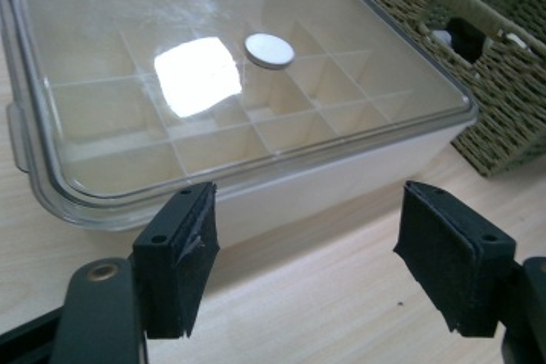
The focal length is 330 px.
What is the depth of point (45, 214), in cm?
20.8
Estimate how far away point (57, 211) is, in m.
0.13
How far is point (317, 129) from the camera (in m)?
0.26
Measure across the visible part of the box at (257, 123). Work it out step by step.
Real size ≈ 28.4 cm
Edges: (9, 123), (470, 123)
Size in pixels = 470 − 9 = 461 px
